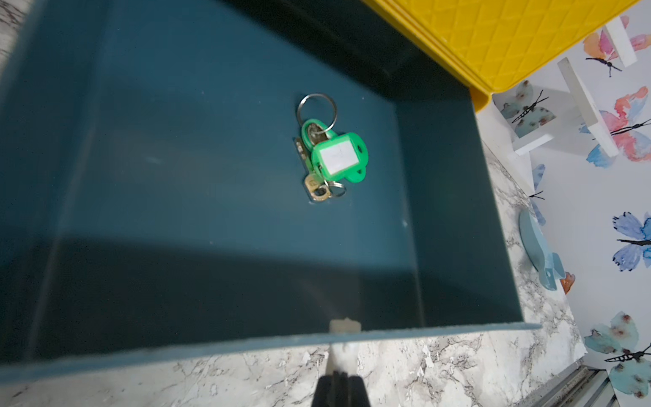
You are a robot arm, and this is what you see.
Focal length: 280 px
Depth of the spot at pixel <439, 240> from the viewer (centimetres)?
18
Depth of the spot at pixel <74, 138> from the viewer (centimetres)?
11
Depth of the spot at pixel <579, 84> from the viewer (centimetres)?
51
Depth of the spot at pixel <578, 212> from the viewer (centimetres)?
62
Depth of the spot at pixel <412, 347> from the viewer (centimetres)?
26
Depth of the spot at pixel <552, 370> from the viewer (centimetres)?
41
